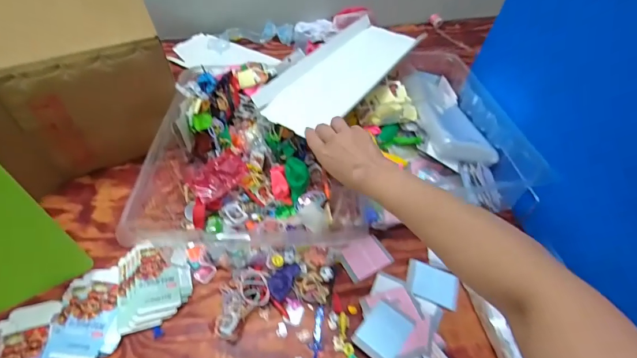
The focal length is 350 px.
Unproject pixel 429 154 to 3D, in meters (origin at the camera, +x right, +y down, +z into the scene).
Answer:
(0.222, -0.049, 0.698)

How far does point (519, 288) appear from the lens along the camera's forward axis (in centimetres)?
29.0

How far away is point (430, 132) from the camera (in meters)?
0.71

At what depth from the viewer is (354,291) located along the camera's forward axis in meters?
0.59

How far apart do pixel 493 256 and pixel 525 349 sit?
7.6 centimetres

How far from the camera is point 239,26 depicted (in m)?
1.15

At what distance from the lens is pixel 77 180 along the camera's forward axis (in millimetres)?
723

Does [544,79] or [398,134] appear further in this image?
[398,134]

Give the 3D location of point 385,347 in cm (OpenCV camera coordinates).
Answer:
(10.1, 25.6, 52.6)

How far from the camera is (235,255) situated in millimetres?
596

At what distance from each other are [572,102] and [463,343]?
410mm

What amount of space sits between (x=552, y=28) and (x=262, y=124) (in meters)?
0.54

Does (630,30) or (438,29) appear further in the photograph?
(438,29)

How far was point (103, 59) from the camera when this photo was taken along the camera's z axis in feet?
1.96

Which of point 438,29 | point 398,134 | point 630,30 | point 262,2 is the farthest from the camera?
point 438,29

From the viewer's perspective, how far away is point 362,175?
17.14 inches

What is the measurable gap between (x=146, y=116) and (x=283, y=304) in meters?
0.46

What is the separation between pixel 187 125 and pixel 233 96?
0.12m

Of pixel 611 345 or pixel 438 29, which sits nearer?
pixel 611 345

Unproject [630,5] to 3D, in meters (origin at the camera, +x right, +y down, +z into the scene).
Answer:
(0.382, -0.213, 0.432)

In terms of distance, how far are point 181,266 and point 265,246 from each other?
149mm

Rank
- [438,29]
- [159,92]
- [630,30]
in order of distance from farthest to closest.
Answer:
[438,29] → [159,92] → [630,30]

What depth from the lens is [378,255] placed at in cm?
63.9
